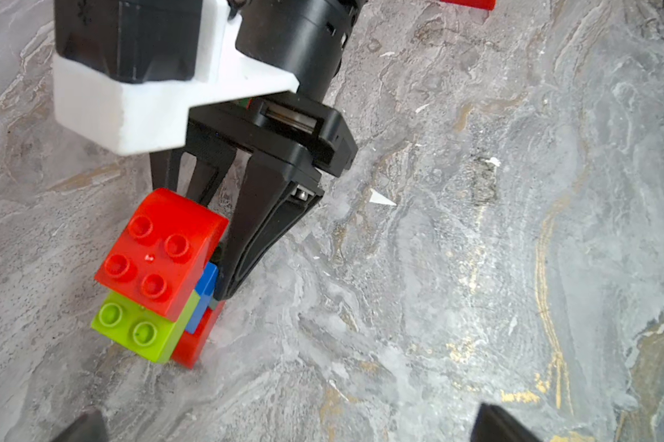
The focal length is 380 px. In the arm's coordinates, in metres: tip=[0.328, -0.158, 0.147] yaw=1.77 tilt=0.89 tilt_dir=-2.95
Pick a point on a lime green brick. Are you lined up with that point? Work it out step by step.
Lime green brick: at (132, 325)
Spot straight below the gripper: (288, 404)
Error right in the image ≈ -0.061 m
Error up in the image ≈ 0.030 m
Image right, in the arm's axes = (cos(yaw), sin(yaw)) = (cos(1.77), sin(1.77)) = (-0.198, 0.980)
Image up, in the arm's axes = (-sin(yaw), cos(yaw)) = (-0.980, -0.198)
Move = error right × image right + error up × image up = -0.061 × (-0.198, 0.980) + 0.030 × (-0.980, -0.198) = (-0.017, -0.066) m
Goal = tip + move = (0.328, -0.158) + (-0.017, -0.066) = (0.311, -0.224) m
Length of the move = √((-0.017)² + (-0.066)²) = 0.068 m
Lined up (within 0.02 m)? 0.068 ≥ 0.02, so no
